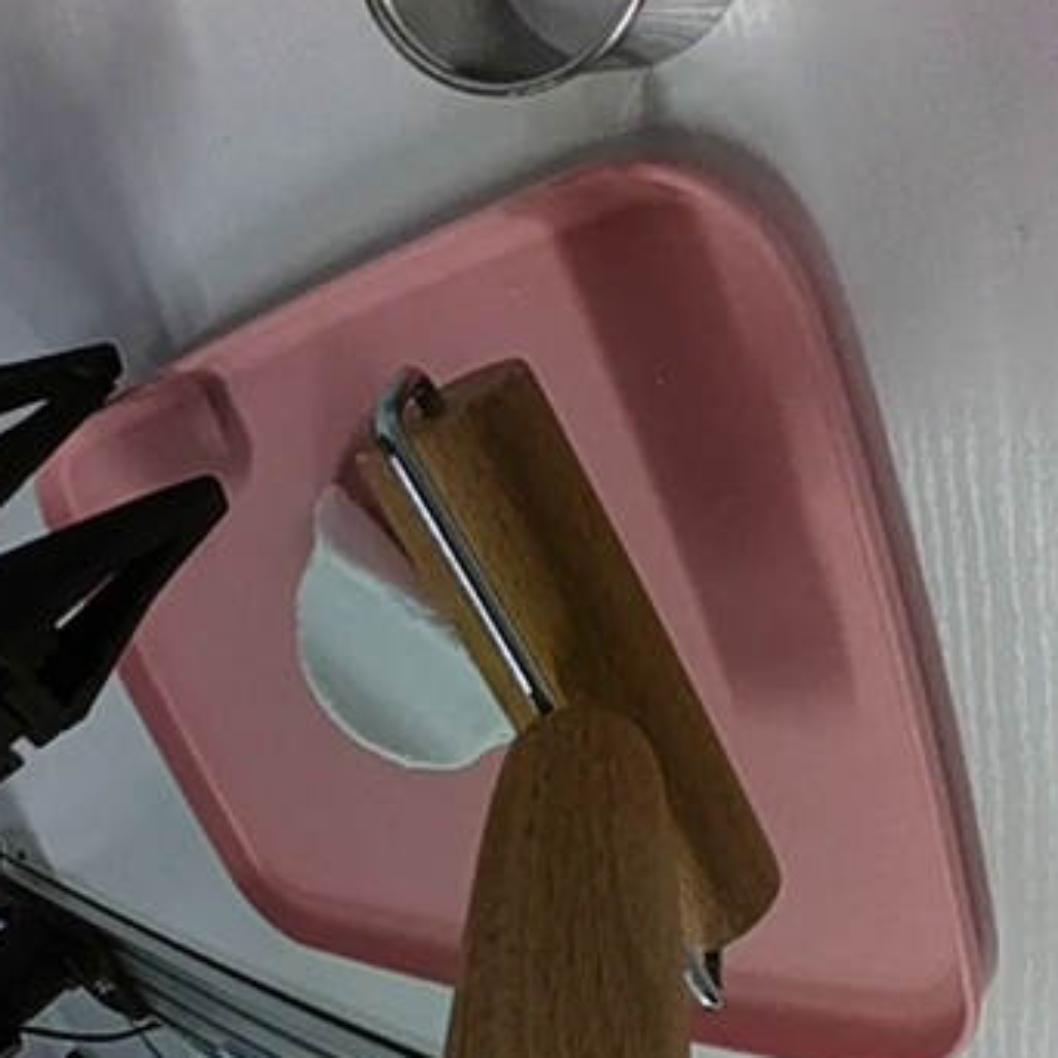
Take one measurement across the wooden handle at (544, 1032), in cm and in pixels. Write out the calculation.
True size ~ 2.4 cm
Endpoints: (451, 1029), (689, 1038)
Size in pixels = sqrt((689 - 451)**2 + (1038 - 1029)**2) = 238 px
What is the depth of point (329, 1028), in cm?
48.1
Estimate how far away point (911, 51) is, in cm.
14.3
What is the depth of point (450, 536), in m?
0.147
